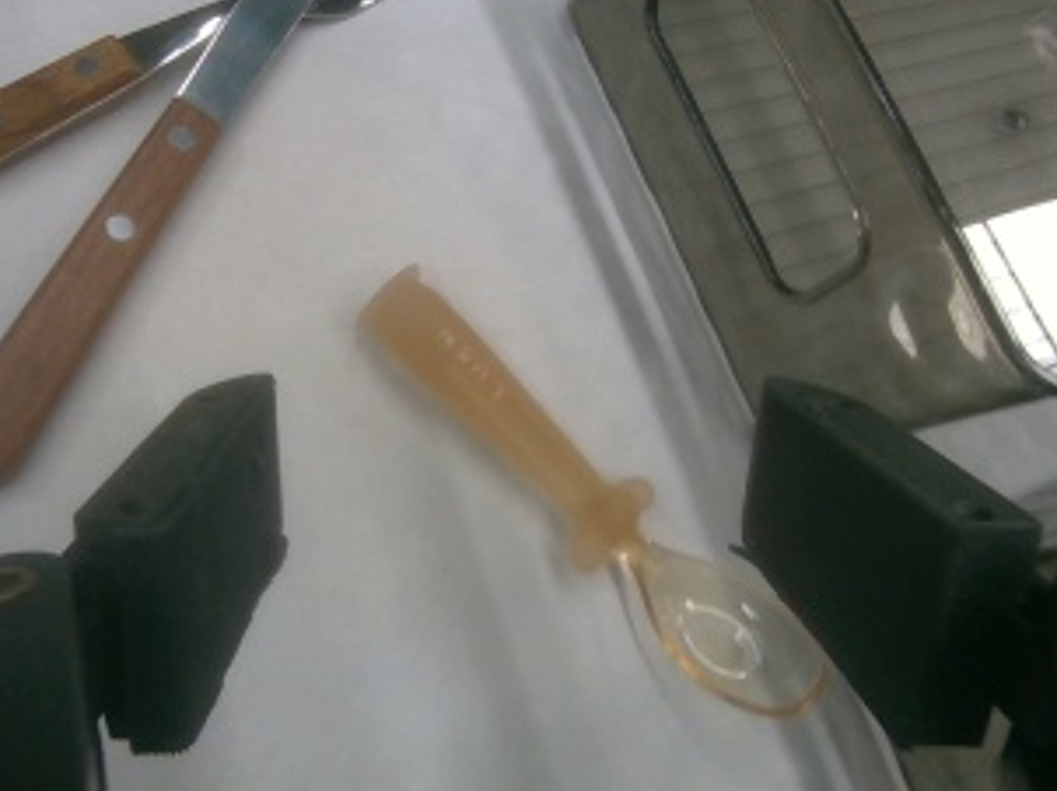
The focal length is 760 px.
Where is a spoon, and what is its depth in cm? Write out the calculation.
Position in the image: (740, 645)
Edge pixels: (370, 307), (807, 705)
Size in pixels = sqrt((807 - 370)^2 + (705 - 307)^2) = 591 px
Actual size ≈ 13.8 cm
Distance from the camera = focal length * actual size / size in pixels = 760 * 13.8 / 591 = 17.7 cm
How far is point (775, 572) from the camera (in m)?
0.09
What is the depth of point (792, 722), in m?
0.17
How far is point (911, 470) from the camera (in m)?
0.07
